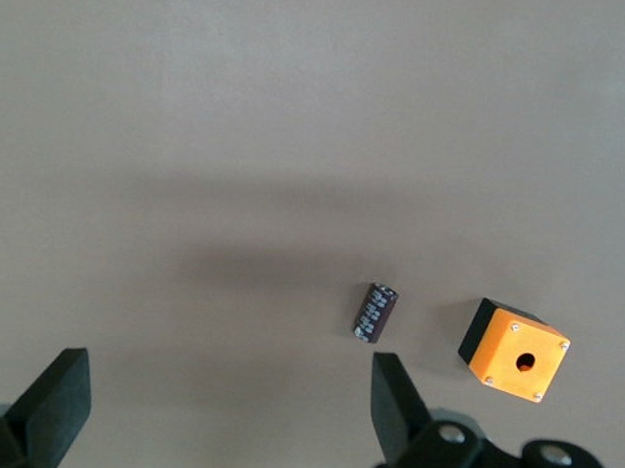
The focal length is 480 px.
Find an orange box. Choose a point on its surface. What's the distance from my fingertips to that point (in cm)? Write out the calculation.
Where the fingertips would meet: pixel (235, 364), depth ≈ 16.4 cm
Orange box: pixel (513, 352), depth ≈ 51.6 cm
Ahead = object depth − fingertip depth = 51.6 − 16.4 = 35.2 cm
Right of the fingertips ≈ 27.7 cm
Down from the fingertips ≈ 11.8 cm
Straight-line distance = √(ahead² + right² + down²) = √(35.2² + 27.7² + 11.8²) = 46.3 cm
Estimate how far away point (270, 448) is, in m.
0.593
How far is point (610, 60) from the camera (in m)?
0.524
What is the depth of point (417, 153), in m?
0.535
